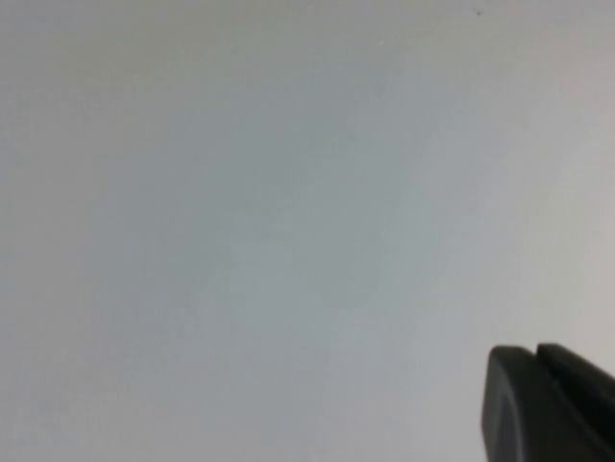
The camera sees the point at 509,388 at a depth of 9.6 cm.
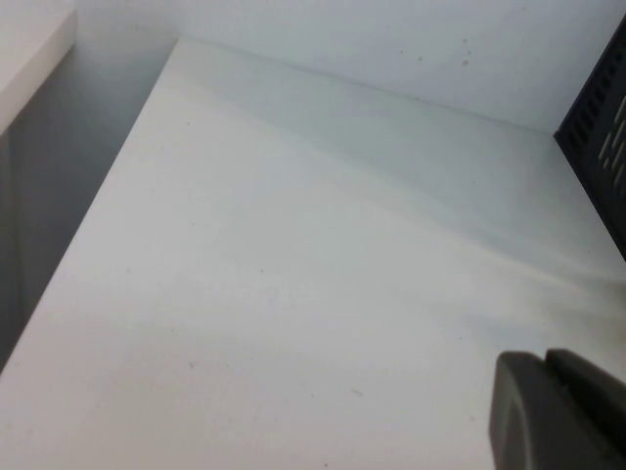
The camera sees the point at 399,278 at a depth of 37.7 cm.
